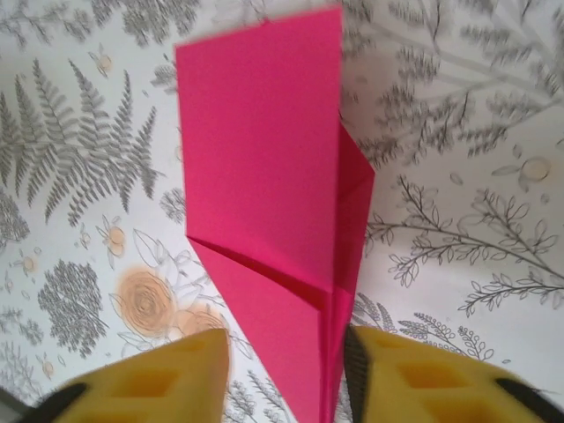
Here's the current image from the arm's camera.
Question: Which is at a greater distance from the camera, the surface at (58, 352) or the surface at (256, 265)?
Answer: surface at (58, 352)

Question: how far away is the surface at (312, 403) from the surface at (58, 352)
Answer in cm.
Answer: 18.2

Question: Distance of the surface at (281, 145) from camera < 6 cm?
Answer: No.

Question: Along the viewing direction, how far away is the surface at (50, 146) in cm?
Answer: 21.5

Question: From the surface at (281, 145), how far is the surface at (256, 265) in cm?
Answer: 5.1

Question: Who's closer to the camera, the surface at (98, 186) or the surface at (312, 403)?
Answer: surface at (312, 403)

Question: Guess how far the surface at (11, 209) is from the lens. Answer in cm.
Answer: 23.1

